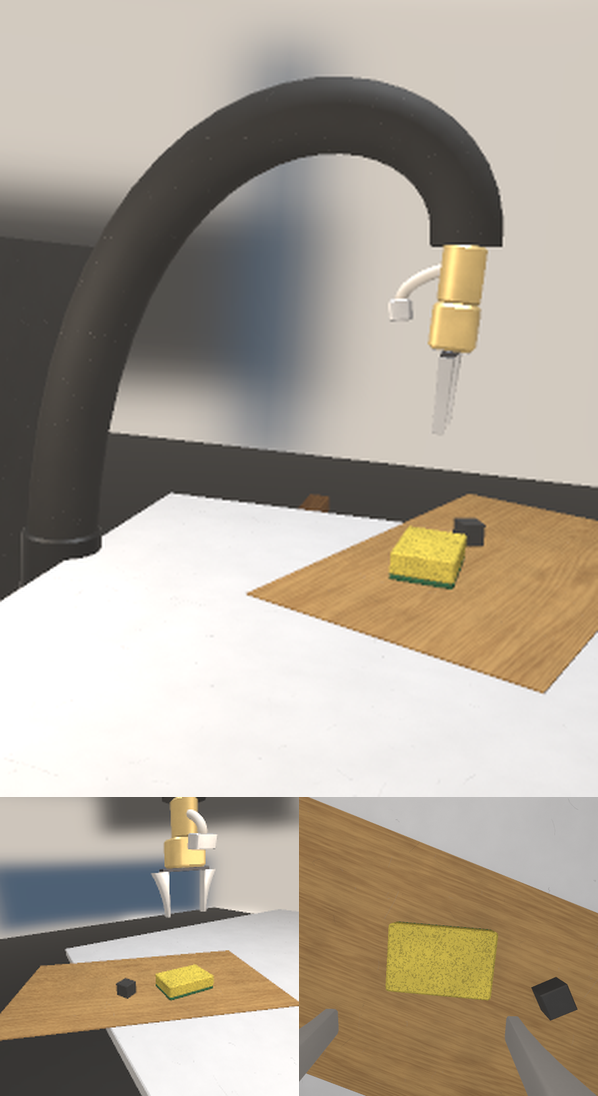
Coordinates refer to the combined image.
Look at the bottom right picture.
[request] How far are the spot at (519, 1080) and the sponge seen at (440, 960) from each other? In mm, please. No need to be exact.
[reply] 185 mm
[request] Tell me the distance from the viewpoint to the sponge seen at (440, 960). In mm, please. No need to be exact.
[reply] 255 mm
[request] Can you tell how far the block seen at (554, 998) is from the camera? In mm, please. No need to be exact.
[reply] 262 mm
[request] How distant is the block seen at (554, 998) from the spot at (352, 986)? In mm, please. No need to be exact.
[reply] 225 mm
